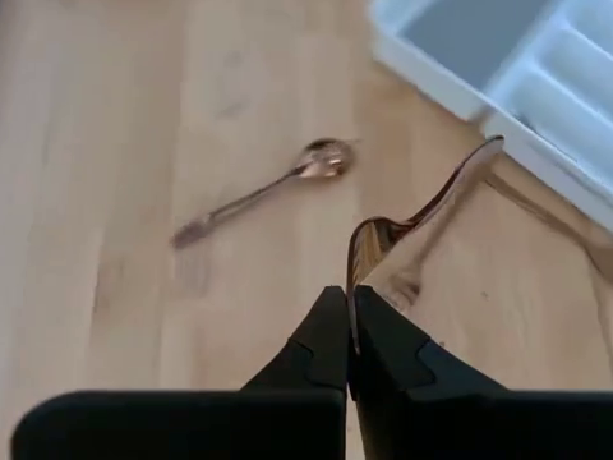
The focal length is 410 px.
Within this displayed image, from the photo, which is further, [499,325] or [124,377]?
[499,325]

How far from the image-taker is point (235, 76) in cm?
35.0

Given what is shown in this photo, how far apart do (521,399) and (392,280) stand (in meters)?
0.279

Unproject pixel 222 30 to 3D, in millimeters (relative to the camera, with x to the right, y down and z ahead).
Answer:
(-73, -175, 364)

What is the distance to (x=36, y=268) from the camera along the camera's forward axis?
286 mm

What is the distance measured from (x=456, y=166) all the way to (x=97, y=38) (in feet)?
1.046

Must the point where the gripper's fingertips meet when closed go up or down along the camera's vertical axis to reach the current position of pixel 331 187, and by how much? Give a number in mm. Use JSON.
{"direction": "up", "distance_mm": 54}

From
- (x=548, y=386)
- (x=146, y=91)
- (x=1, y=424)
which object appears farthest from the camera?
(x=146, y=91)

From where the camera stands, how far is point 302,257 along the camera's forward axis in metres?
0.308

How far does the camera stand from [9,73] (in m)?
0.330

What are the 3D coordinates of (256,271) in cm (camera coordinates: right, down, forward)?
(-3.6, 3.0, 30.1)

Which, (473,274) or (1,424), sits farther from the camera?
(473,274)

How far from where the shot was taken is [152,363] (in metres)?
0.275

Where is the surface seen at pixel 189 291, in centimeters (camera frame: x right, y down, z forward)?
(-8.2, 4.4, 29.2)

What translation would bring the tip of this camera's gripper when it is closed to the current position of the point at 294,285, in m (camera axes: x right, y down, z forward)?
(-0.021, 0.020, 0.192)

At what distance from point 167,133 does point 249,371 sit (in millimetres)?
192

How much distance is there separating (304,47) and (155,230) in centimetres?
20.4

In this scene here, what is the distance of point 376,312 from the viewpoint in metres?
0.086

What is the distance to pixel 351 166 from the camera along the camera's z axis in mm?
335

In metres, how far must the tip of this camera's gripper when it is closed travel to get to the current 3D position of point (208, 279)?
0.205

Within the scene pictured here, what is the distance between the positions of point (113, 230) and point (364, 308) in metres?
0.261

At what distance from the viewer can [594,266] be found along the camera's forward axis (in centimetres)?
32.8

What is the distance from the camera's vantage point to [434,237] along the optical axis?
0.323 meters

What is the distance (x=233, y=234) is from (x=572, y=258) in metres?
0.272

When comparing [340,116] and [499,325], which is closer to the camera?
[499,325]

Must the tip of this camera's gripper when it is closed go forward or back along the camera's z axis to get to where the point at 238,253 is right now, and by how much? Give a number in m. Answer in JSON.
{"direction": "forward", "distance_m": 0.195}

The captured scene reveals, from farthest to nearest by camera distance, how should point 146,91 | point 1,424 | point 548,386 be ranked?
point 146,91, point 548,386, point 1,424
